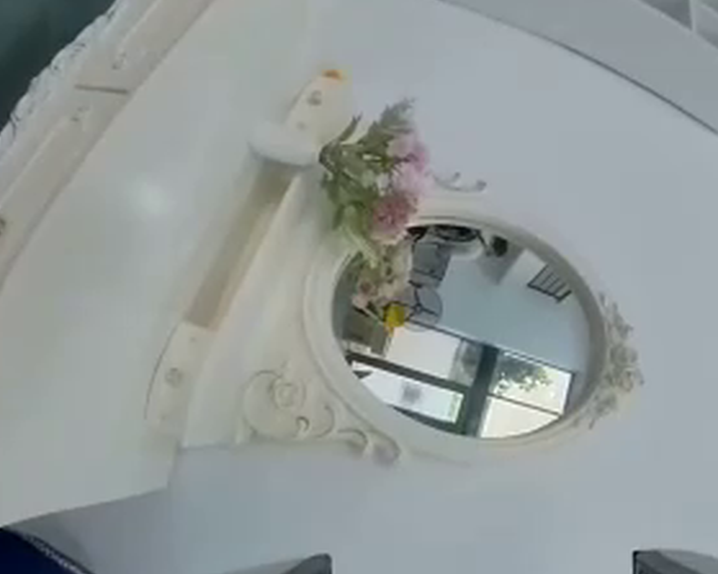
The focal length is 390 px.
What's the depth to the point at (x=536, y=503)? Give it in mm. Its depth is about 614 millimeters.
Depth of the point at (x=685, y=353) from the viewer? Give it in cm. Around 70.1 centimeters.
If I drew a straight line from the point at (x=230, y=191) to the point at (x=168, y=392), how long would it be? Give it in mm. ~334 millimeters
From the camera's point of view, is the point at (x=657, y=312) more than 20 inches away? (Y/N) Y
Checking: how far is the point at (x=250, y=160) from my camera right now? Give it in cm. About 71.1 centimeters from the camera.
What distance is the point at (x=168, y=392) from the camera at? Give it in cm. Roughly 59.3 centimeters from the viewpoint.
